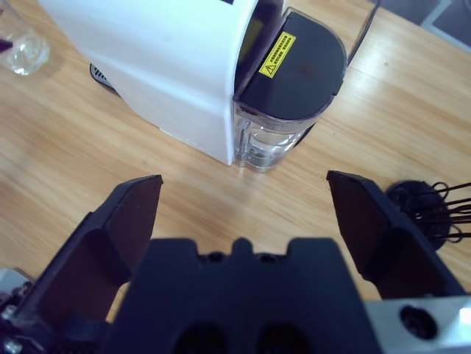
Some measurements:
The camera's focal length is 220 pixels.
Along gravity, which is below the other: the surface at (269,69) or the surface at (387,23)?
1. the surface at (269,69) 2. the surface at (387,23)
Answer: 2
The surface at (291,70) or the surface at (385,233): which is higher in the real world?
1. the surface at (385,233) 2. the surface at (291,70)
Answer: 1
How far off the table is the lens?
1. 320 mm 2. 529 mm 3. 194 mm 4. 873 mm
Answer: 1
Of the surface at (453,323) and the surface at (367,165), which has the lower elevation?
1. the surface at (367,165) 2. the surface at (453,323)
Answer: 1
